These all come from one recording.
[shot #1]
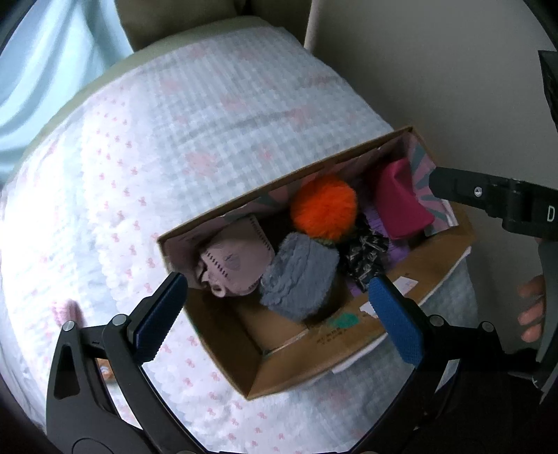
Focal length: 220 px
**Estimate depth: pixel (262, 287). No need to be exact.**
around 21 cm

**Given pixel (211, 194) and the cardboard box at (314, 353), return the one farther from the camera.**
pixel (211, 194)

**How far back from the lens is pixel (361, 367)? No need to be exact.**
around 23 cm

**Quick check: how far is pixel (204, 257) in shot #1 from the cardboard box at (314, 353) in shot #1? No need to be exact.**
around 14 cm

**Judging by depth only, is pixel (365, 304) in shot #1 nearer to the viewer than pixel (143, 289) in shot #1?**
yep

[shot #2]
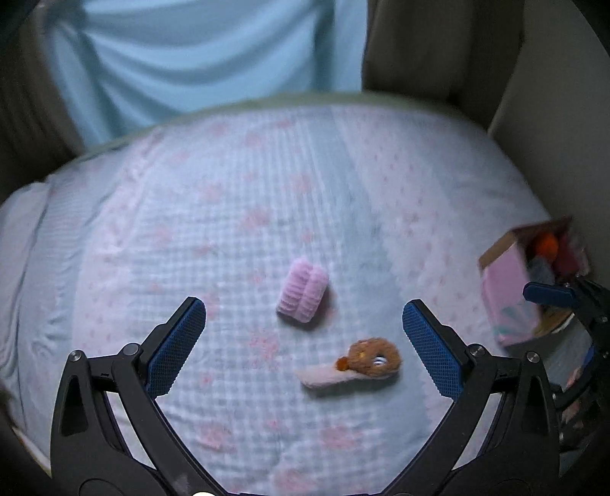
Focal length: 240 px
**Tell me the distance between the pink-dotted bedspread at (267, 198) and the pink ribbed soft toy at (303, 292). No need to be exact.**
around 19 cm

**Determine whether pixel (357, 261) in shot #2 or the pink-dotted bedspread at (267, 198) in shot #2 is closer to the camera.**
pixel (357, 261) in shot #2

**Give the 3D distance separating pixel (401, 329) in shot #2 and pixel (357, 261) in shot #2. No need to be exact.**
around 12 cm

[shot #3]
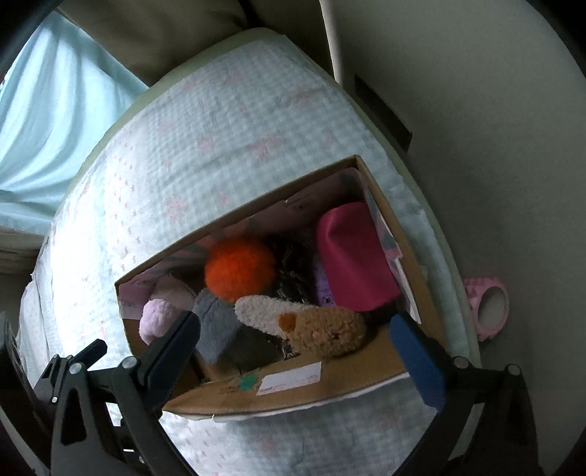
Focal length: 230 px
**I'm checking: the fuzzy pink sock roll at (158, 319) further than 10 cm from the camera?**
yep

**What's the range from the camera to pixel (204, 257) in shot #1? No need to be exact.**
around 20 cm

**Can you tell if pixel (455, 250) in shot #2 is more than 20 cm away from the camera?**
yep

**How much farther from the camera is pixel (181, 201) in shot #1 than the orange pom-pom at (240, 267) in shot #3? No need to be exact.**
8 cm

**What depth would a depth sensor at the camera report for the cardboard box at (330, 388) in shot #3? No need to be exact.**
around 15 cm

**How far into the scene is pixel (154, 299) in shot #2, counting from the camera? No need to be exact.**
around 31 cm

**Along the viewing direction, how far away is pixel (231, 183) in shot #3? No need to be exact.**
around 30 cm

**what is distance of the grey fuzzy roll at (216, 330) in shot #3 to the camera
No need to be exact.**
around 21 cm

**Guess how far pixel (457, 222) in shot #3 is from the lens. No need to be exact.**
around 39 cm

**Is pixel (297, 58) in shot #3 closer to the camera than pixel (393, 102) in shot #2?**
yep

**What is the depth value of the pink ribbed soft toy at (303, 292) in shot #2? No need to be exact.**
around 28 cm

